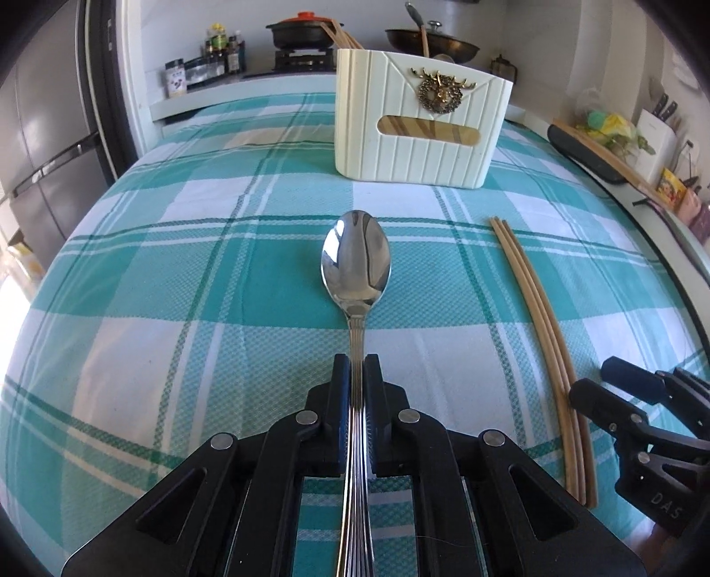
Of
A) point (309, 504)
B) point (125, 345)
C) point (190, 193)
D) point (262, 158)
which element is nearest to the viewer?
point (309, 504)

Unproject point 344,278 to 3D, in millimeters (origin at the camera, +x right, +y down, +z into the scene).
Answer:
(-5, -9, 149)

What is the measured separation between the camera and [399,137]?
20.7 centimetres

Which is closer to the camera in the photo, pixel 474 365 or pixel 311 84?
pixel 474 365

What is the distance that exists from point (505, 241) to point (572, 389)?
0.423 feet

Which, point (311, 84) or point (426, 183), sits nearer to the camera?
point (426, 183)

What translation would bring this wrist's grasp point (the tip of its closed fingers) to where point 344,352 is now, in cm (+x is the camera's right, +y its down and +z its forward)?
(-0.4, -0.6, 0.2)

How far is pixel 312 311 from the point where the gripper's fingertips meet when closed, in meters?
0.037

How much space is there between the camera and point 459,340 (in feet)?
0.457

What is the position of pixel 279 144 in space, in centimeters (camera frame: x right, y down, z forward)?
(-9.2, -18.9, 30.1)

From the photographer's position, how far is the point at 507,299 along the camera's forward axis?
16.0 centimetres

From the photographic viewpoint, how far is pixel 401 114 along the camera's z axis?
189mm

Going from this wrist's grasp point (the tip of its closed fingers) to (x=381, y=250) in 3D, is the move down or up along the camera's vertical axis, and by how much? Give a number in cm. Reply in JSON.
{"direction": "up", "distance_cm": 5.9}

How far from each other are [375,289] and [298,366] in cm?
5.7

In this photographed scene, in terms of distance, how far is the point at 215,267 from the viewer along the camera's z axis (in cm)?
16.3

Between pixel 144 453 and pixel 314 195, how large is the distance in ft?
0.725

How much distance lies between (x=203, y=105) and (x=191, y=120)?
10.1 centimetres

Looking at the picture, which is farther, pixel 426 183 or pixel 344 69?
pixel 426 183

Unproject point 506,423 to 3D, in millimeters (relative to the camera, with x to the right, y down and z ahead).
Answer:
(76, 64, 108)

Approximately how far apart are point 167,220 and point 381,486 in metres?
0.250

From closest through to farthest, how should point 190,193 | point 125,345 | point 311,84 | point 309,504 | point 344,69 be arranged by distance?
1. point 309,504
2. point 125,345
3. point 344,69
4. point 190,193
5. point 311,84

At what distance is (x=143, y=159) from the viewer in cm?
30.8

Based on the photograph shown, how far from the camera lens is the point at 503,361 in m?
0.130

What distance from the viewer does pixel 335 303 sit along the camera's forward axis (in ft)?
0.496

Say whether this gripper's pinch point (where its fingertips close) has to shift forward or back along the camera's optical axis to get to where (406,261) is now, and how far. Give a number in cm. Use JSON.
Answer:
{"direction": "forward", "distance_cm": 4.6}

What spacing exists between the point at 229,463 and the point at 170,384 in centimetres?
8.3

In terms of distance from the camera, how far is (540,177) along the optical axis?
1.019ft
